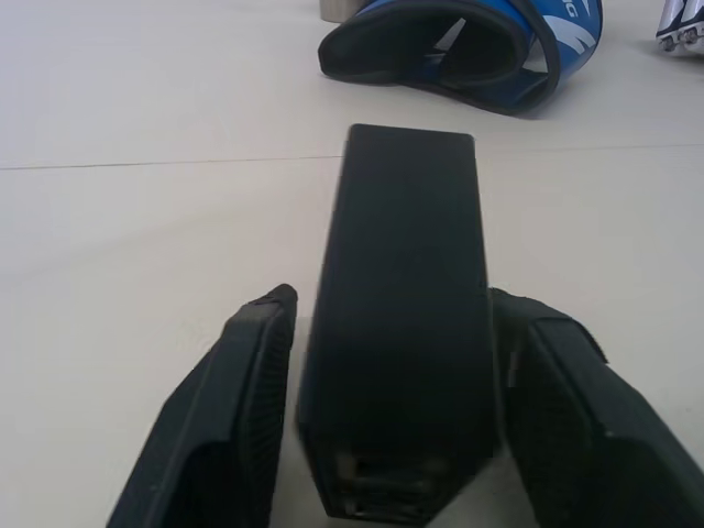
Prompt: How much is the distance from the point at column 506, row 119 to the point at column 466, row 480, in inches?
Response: 7.5 in.

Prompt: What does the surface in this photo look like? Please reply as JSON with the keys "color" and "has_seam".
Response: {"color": "off-white", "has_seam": true}

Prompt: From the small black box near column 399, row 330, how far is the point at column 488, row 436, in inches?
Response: 0.8 in.

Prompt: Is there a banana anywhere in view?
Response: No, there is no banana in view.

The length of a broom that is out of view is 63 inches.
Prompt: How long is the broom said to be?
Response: 63 inches

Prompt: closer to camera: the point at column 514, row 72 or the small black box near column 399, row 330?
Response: The small black box near column 399, row 330.

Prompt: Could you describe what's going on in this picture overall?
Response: A dark, box-shaped object sits between two black gripper fingers above a pale surface. Behind it lies a curled blue item with black edging and white markings, and part of a silvery object shows at the upper right edge.

